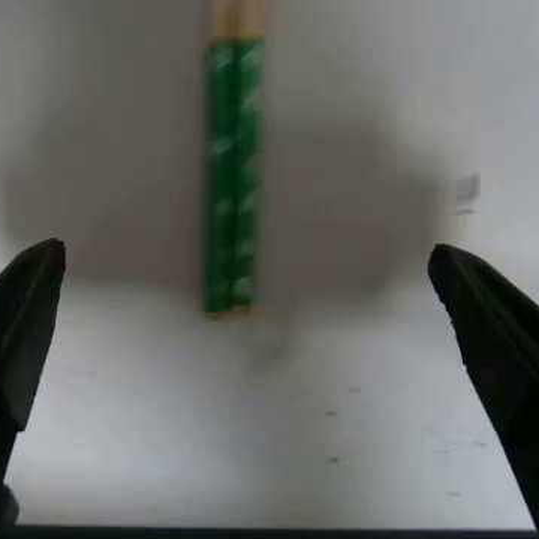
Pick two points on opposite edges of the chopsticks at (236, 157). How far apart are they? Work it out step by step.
Real size ~ 1.5 cm
Endpoints: (206, 156), (258, 158)
Apparent size = sqrt((258 - 206)**2 + (158 - 156)**2) = 52 px
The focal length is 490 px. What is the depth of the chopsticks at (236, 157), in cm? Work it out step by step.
Depth = focal length * real size / apparent size = 490 * 1.5 / 52 = 14.1 cm
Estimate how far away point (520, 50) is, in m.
0.14
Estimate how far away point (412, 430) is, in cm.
15.7
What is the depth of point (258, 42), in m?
0.13
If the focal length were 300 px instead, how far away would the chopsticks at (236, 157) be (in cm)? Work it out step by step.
Depth = focal length * real size / apparent size = 300 * 1.5 / 52 = 8.7 cm
